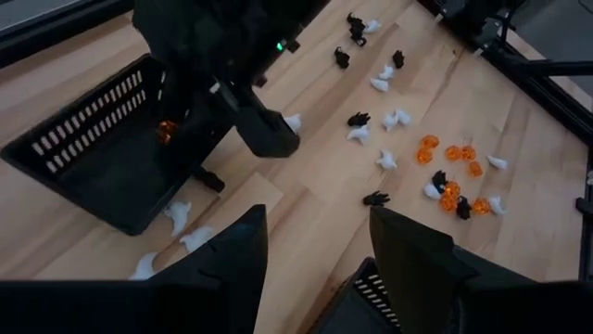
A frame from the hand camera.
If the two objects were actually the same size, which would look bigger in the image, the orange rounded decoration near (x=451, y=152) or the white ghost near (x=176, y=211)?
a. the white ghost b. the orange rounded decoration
a. the white ghost
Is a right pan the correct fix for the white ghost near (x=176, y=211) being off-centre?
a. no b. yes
a. no
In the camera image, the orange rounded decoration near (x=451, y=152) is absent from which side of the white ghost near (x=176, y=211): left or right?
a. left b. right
a. left
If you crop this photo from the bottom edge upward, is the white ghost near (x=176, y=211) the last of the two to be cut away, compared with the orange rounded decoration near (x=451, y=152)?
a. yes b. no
b. no
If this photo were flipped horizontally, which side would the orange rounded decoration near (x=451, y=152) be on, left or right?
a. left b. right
a. left
